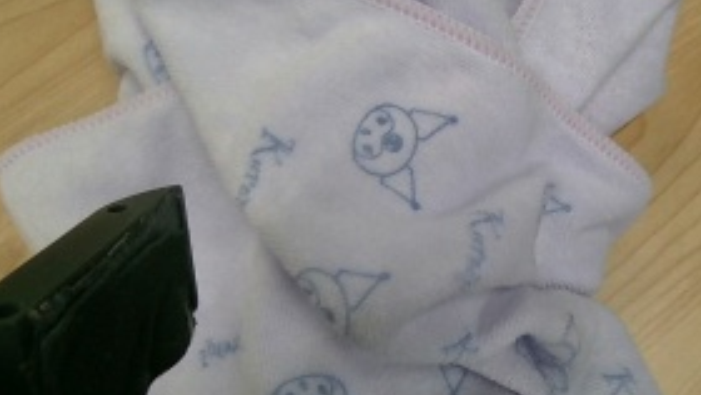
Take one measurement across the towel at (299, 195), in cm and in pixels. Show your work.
Real size ≈ 20.7 cm
Edge pixels: (3, 195), (647, 195)
Size in the image = 647 - 3 = 644 px
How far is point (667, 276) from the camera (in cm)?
22.6
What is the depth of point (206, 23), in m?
0.16
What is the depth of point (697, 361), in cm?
22.6
